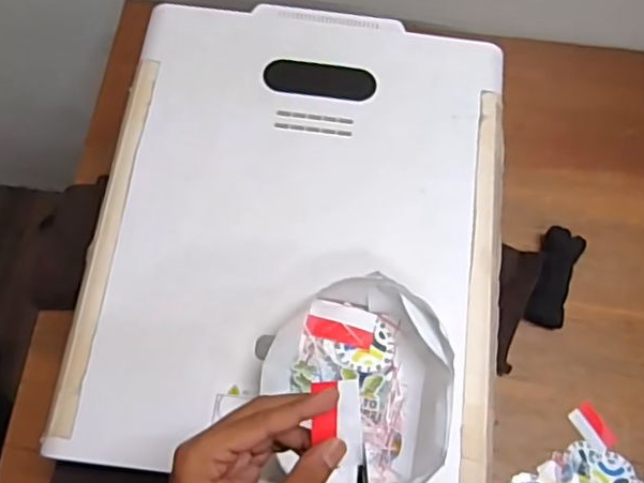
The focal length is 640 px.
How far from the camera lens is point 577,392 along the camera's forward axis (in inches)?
30.17

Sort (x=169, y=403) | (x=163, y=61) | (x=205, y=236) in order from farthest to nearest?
(x=163, y=61) > (x=205, y=236) > (x=169, y=403)

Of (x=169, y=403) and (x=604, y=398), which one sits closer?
(x=169, y=403)

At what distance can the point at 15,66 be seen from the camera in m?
1.725

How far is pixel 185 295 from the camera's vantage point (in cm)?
62.2

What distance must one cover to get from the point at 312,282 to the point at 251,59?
0.269 meters

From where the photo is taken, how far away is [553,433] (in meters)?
0.743

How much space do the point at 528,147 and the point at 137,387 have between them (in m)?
0.613

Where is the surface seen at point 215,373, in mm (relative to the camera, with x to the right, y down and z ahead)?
(-99, 123, 590)

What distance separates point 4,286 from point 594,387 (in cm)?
144.4

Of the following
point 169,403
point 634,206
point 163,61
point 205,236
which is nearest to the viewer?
point 169,403

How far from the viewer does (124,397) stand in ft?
1.905

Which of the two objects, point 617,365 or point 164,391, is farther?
point 617,365

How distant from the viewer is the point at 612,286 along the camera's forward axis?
0.819 meters

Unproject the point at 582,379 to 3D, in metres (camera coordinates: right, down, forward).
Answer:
(0.317, 0.169, 0.776)

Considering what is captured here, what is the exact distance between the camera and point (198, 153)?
2.215 ft

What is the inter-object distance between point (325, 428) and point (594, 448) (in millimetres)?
485

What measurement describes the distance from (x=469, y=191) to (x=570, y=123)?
337 millimetres

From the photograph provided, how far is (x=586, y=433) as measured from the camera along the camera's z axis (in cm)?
74.8

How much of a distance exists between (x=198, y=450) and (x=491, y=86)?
525mm

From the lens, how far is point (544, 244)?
821mm

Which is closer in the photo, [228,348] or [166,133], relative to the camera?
[228,348]

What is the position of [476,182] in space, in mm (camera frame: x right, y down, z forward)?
(160, -60, 669)
